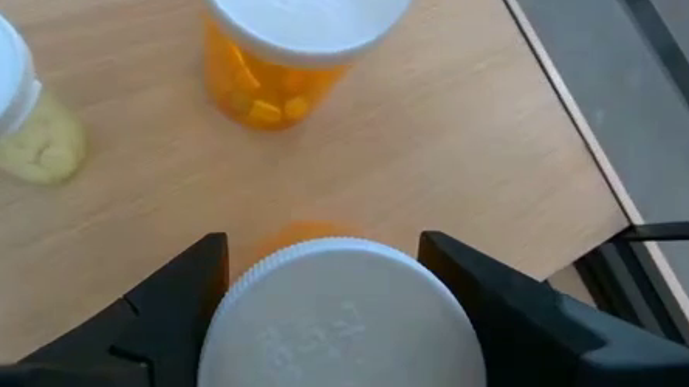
Question: how far away is the white-capped amber bottle at (x=342, y=350) from the camera in this shot
Answer in a sentence.
Answer: It's roughly 0.093 m from the lens.

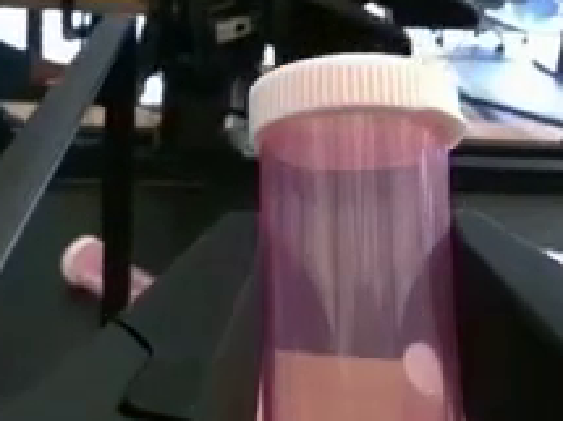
Question: how far away is pixel (x=77, y=87) from the camera in this shot
Answer in a sentence.
Answer: It's roughly 0.205 m from the lens.

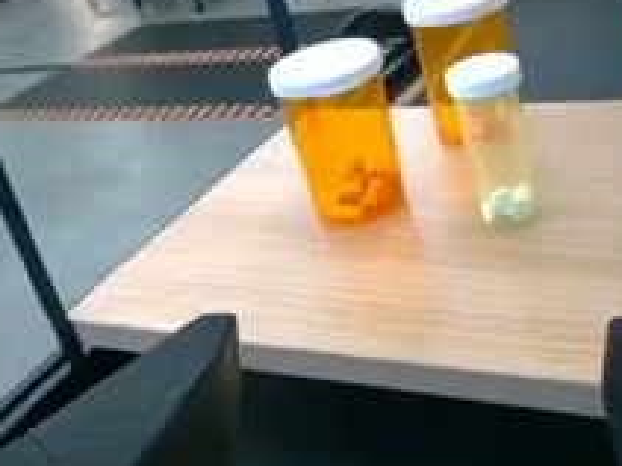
Question: how far away is pixel (x=204, y=28) from the camera in this shot
Answer in a sentence.
Answer: It's roughly 3.027 m from the lens.

